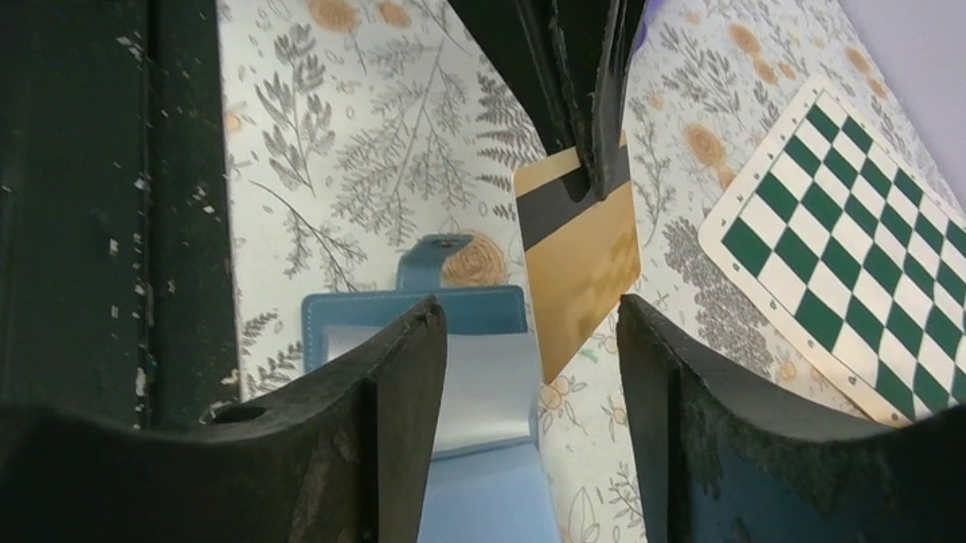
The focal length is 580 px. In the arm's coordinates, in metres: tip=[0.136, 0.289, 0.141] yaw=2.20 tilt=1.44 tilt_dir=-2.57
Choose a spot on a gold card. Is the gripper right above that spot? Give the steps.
Gold card: pixel (577, 229)
Going straight down, the gripper lands at: (530, 308)
Offset right in the image ≈ 0.009 m
Offset up in the image ≈ 0.022 m
Image right, in the arm's axes = (cos(yaw), sin(yaw)) = (cos(2.20), sin(2.20)) = (-0.589, 0.808)
Image up, in the arm's axes = (-sin(yaw), cos(yaw)) = (-0.808, -0.589)
Move = offset right * image right + offset up * image up = 0.009 * (-0.589, 0.808) + 0.022 * (-0.808, -0.589) = (-0.023, -0.006) m
Goal = tip + move = (0.136, 0.289) + (-0.023, -0.006) = (0.113, 0.283) m
Length of the move = sqrt((-0.023)^2 + (-0.006)^2) = 0.024 m
Lined up (within 0.02 m)? 0.024 >= 0.02, so no
